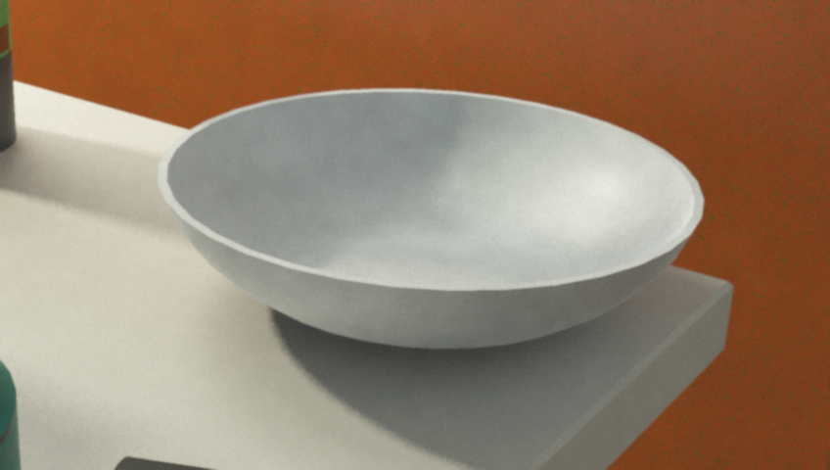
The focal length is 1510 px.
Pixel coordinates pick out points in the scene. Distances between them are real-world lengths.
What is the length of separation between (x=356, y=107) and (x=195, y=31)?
0.963 ft

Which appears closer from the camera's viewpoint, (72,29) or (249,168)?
(249,168)

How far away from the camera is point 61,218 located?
0.569 metres

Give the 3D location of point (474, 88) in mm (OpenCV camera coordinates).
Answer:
(30, -74, 767)

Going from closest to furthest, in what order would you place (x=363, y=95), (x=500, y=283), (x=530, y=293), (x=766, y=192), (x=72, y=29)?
1. (x=530, y=293)
2. (x=500, y=283)
3. (x=363, y=95)
4. (x=766, y=192)
5. (x=72, y=29)

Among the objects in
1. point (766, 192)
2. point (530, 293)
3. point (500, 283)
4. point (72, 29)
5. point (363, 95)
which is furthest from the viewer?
point (72, 29)

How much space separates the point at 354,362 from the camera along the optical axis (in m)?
0.477

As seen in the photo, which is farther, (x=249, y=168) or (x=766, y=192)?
(x=766, y=192)

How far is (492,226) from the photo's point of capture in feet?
1.863

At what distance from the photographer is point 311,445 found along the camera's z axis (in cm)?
43.0

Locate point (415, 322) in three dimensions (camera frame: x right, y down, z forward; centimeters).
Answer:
(0.0, 2.6, 44.0)

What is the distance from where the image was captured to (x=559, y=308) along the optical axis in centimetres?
44.4

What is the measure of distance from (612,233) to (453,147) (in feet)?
0.267

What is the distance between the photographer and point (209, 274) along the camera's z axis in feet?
1.740

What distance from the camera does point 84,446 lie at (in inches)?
16.67

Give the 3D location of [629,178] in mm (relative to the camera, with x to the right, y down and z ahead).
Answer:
(78, -21, 551)

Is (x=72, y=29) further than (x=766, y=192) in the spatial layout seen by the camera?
Yes

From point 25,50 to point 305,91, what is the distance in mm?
213

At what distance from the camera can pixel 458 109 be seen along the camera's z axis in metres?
0.591

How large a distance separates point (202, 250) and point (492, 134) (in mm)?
161

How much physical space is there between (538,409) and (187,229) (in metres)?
0.121

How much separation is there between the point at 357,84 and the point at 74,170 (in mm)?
226

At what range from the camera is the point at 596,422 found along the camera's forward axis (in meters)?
0.460
